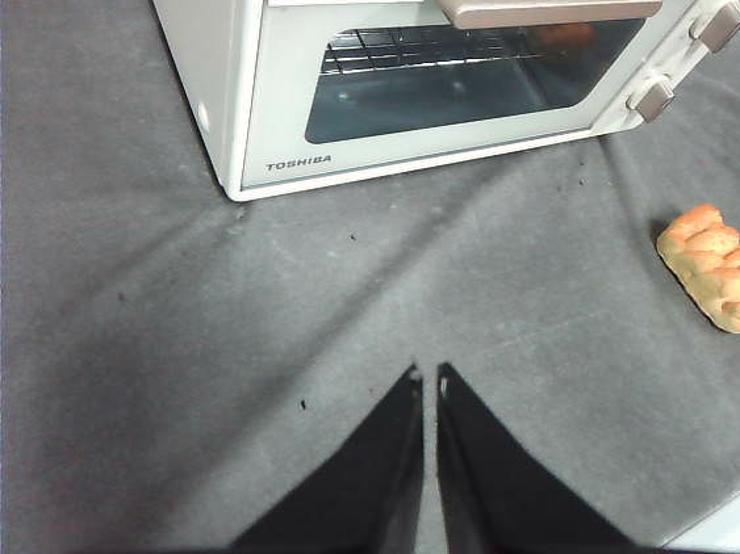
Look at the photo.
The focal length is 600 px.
The bread @ 738,294 lies roughly thirty-nine centimetres from the fingertips.
